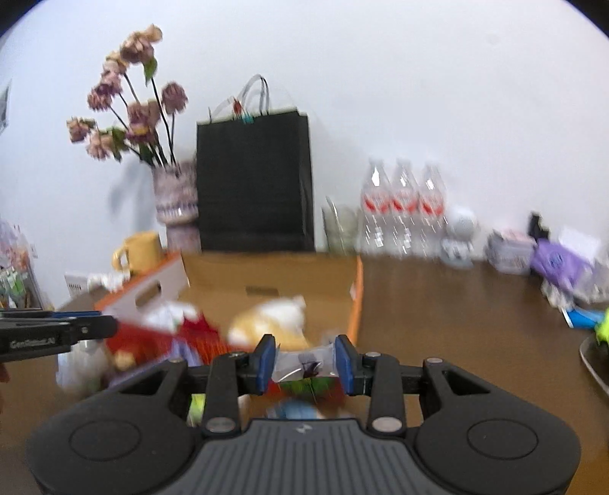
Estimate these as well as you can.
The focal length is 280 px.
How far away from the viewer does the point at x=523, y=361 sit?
0.280 m or so.
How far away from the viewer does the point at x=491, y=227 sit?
0.591 m or so.
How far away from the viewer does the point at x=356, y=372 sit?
0.094 m or so.
